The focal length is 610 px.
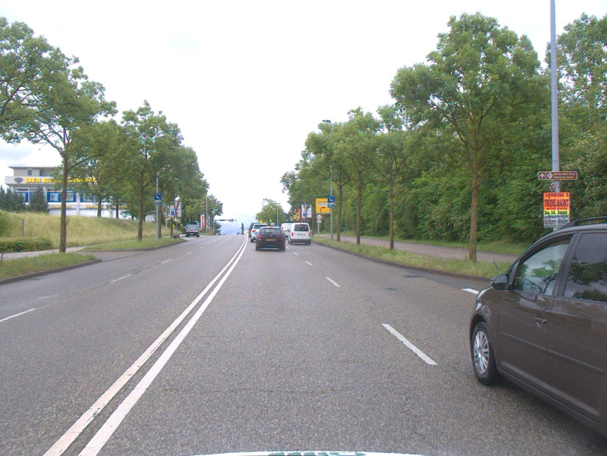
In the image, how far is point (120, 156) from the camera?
44.7 meters

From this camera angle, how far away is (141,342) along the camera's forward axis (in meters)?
8.15

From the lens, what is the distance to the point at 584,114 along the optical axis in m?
29.0

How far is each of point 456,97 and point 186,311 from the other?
13.2m

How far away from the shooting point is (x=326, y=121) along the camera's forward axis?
4883cm

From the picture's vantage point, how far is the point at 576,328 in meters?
4.56

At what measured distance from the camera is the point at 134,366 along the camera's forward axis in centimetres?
663

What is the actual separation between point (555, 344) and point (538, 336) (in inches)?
10.5

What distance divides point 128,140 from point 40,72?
28.1 m

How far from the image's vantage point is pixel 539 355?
16.8 ft

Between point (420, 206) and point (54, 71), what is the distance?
3627 centimetres

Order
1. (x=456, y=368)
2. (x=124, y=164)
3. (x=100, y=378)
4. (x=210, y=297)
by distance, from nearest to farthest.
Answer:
(x=100, y=378) < (x=456, y=368) < (x=210, y=297) < (x=124, y=164)

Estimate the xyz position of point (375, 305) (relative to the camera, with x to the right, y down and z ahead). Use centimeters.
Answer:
(143, 147, 1224)

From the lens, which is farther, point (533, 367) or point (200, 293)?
point (200, 293)

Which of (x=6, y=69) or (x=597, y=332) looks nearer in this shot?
(x=597, y=332)

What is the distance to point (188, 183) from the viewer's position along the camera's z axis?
5785 cm

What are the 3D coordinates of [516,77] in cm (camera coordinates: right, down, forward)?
(645, -434, 1876)

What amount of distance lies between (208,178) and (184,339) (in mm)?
58762

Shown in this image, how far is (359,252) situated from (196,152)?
724 inches

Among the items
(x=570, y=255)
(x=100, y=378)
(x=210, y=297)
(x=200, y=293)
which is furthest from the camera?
(x=200, y=293)

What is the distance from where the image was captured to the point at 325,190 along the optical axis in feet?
220

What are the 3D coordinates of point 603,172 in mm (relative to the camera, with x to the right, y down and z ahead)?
(12081, -2129, 25052)

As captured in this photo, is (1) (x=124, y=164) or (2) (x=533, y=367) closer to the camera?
(2) (x=533, y=367)
